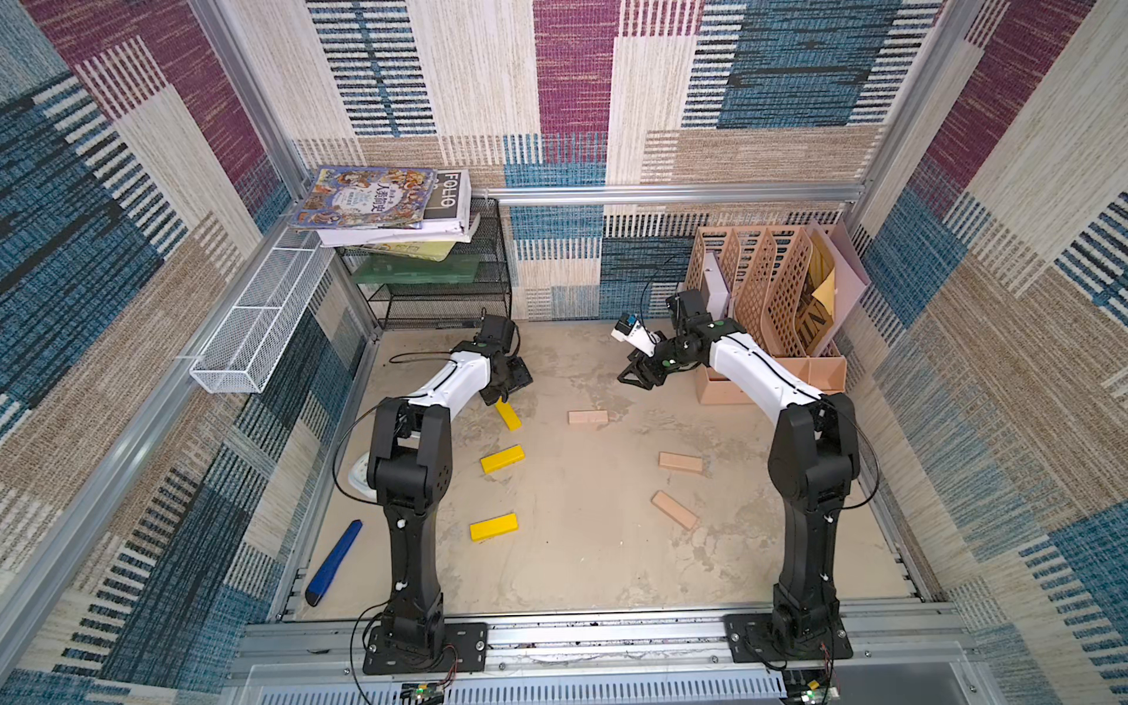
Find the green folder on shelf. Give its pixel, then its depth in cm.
(369, 268), 101.4 cm
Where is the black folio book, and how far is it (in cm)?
(448, 218), 81.5 cm
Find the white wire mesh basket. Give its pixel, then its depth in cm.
(242, 348), 72.5 cm
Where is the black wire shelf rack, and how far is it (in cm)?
(402, 285), 116.2 cm
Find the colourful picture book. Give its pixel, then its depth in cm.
(345, 197), 82.8 cm
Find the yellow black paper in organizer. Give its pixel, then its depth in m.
(815, 313), 1.008 m
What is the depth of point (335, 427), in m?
1.086
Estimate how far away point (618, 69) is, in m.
0.782
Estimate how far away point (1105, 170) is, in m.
0.543
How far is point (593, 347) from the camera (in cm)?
117.9
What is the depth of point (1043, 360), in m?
0.622
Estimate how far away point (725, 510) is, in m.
0.903
